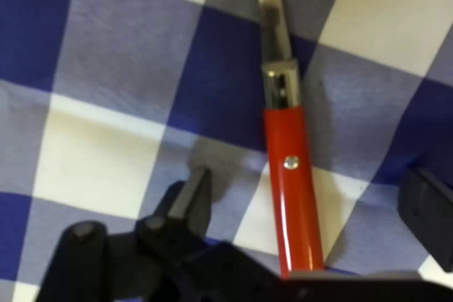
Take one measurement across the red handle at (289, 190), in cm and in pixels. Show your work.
Physical size ≈ 1.5 cm
Edges: (273, 193), (312, 188)
Size in the image = sqrt((312 - 273)^2 + (193 - 188)^2) = 39 px
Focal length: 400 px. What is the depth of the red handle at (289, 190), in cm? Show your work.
Depth = focal length * physical size / size in the image = 400 * 1.5 / 39 = 15.4 cm
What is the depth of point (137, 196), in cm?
16.2
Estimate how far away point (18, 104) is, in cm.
14.5
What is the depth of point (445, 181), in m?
0.166
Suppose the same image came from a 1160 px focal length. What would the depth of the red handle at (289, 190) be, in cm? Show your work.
Depth = focal length * physical size / size in the image = 1160 * 1.5 / 39 = 44.6 cm
